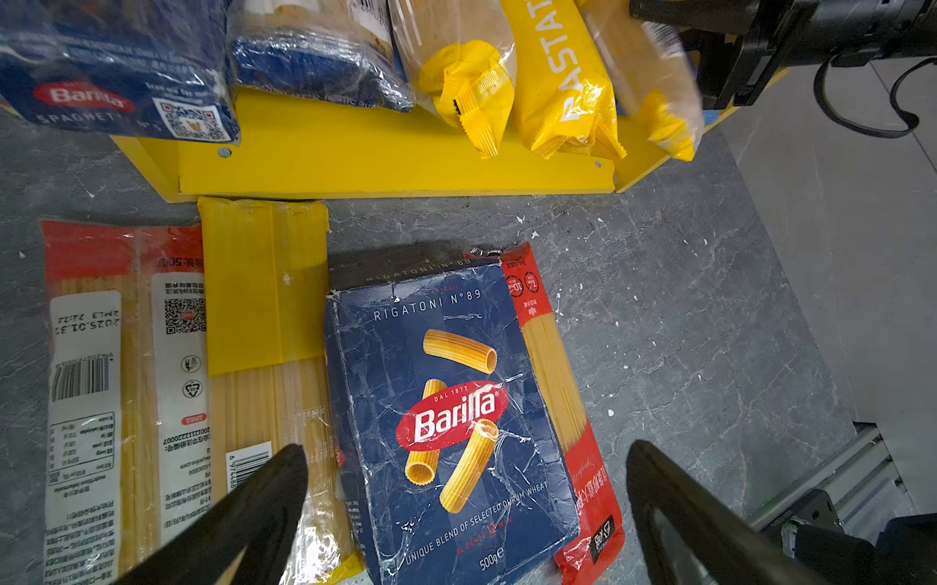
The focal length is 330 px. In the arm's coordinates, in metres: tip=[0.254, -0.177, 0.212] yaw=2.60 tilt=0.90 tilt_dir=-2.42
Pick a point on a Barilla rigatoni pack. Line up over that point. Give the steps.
Barilla rigatoni pack: pixel (457, 486)
Going straight down, the gripper lands at: (391, 442)
Error right in the picture: about 0.047 m
Error up in the picture: about -0.026 m
Picture right, in the arm's axes = (cos(yaw), sin(yaw)) = (cos(2.60), sin(2.60)) = (-0.857, 0.516)
Picture up, in the arm's axes = (-sin(yaw), cos(yaw)) = (-0.516, -0.857)
Move = error right * picture right + error up * picture up = 0.047 * (-0.857, 0.516) + (-0.026) * (-0.516, -0.857) = (-0.027, 0.047) m
Goal = tip + move = (0.254, -0.177) + (-0.027, 0.047) = (0.227, -0.130) m
Distance to move = sqrt((-0.027)^2 + 0.047^2) = 0.054 m
Lined up to begin with (within 0.02 m)? 0.054 >= 0.02, so no
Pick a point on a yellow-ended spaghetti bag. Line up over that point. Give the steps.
Yellow-ended spaghetti bag: pixel (454, 35)
Going straight down, the gripper lands at: (391, 442)
Error right in the picture: about -0.003 m
Error up in the picture: about 0.181 m
Picture right, in the arm's axes = (cos(yaw), sin(yaw)) = (cos(2.60), sin(2.60)) = (-0.857, 0.516)
Picture up, in the arm's axes = (-sin(yaw), cos(yaw)) = (-0.516, -0.857)
Move = error right * picture right + error up * picture up = -0.003 * (-0.857, 0.516) + 0.181 * (-0.516, -0.857) = (-0.091, -0.157) m
Goal = tip + move = (0.254, -0.177) + (-0.091, -0.157) = (0.163, -0.334) m
Distance to move = sqrt((-0.091)^2 + (-0.157)^2) = 0.181 m
Lined up to begin with (within 0.02 m)? 0.181 >= 0.02, so no
